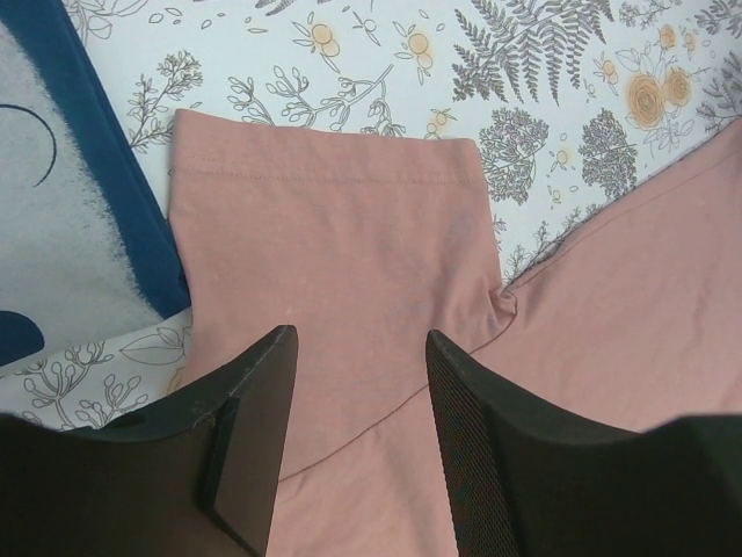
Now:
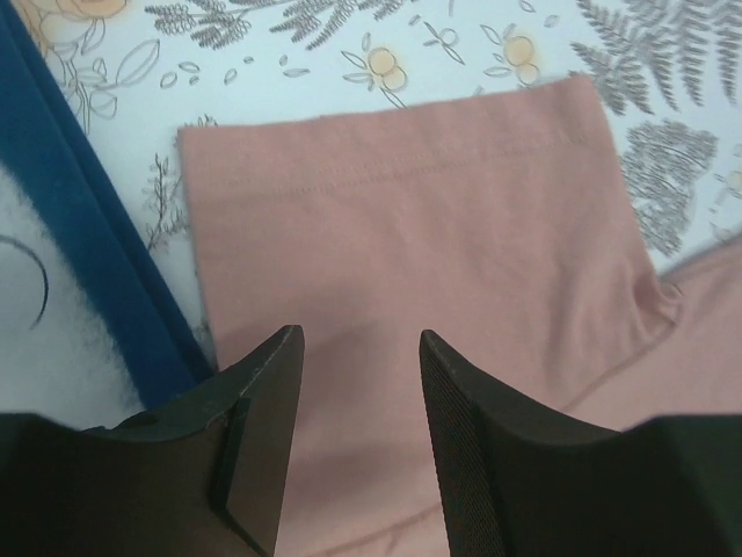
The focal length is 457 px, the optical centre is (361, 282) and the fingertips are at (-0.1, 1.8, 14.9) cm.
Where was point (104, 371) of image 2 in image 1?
[99, 226]
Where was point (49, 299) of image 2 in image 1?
[56, 162]
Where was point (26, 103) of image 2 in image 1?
[42, 8]
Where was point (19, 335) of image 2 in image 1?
[25, 190]
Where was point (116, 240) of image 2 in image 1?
[110, 130]
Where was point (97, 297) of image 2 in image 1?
[95, 169]
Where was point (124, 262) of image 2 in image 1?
[116, 148]
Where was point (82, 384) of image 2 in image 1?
[79, 235]
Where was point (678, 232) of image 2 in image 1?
[526, 187]
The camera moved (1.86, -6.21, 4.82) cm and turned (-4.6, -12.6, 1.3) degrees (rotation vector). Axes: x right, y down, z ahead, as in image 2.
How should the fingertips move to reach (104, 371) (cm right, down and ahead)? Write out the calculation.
In image 1: (99, 226)
Lens distortion: small
Without the rotation = (99, 226) rotated by (4.6, 12.6, -1.3) degrees = (216, 200)
Disparity in y = 200 - 371 = -171 px
Pixels from centre = 200 - 282 = -82 px
Depth = (focal length × move down - pixels from centre × move ahead) / disparity = (457 × (-6.21) - (-82) × 4.82) / (-171) = (-2837.97 - (-395.24)) / (-171) = -2442.73 / (-171) = 14.3 cm
Right of the camera = (x - centre x) × depth / focal length = (104 - 361) × 14.3 / 457 = -8.0 cm
Down from the camera = (y - centre y) × depth / focal length = (371 - 282) × 14.3 / 457 = 2.8 cm
From the fingertips = (right, down, depth) - fingertips = (-8.0, 2.8, 14.3) - (-0.1, 1.8, 14.9) = (-7.9, 1.0, -0.6) cm
Between the fingers? no
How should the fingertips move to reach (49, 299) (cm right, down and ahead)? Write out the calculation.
In image 1: (56, 162)
Lens distortion: small
Without the rotation = (56, 162) rotated by (4.6, 12.6, -1.3) degrees = (177, 143)
Disparity in y = 143 - 299 = -156 px
Pixels from centre = 143 - 282 = -139 px
Depth = (focal length × move down - pixels from centre × move ahead) / disparity = (457 × (-6.21) - (-139) × 4.82) / (-156) = (-2837.97 - (-669.98)) / (-156) = -2167.99 / (-156) = 13.9 cm
Right of the camera ≈ -9.7 cm
Down from the camera ≈ 0.5 cm
From the fingertips = (right, down, depth) - fingertips = (-9.7, 0.5, 13.9) - (-0.1, 1.8, 14.9) = (-9.6, -1.3, -1.0) cm
Between the fingers? no
